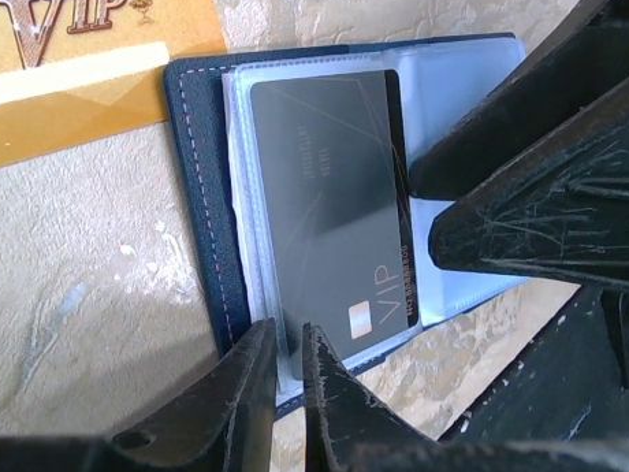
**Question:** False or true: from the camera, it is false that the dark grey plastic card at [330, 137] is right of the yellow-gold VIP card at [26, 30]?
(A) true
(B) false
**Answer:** (B) false

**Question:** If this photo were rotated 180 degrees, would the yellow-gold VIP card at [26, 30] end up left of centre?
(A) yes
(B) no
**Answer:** (B) no

